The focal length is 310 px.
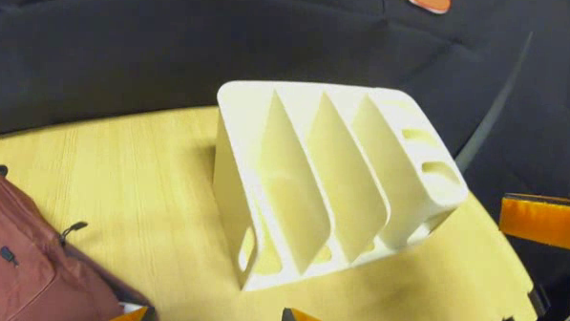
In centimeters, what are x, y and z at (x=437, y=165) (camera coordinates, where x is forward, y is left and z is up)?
(46.5, -25.6, -0.1)

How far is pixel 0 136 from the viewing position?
1.461 ft

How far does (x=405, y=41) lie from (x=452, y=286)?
563 mm

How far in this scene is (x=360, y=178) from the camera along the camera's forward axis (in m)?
0.431

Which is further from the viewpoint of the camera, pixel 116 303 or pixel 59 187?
pixel 59 187

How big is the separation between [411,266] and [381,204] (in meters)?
0.188

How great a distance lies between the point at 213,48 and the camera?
0.502 meters

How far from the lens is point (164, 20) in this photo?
41.0cm

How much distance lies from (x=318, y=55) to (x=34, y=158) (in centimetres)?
61.0

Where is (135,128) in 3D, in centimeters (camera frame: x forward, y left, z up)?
(55.7, 29.5, 8.0)

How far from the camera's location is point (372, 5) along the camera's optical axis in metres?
0.503

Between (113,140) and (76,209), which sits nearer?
(76,209)

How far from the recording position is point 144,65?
1.556 ft

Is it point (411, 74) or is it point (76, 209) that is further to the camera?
point (411, 74)

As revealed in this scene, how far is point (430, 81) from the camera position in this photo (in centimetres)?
78.7

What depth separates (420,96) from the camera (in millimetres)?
845

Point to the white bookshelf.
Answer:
(335, 178)

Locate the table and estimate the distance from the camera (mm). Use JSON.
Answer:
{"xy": [178, 173], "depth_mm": 492}

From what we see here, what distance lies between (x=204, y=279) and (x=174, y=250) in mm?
64
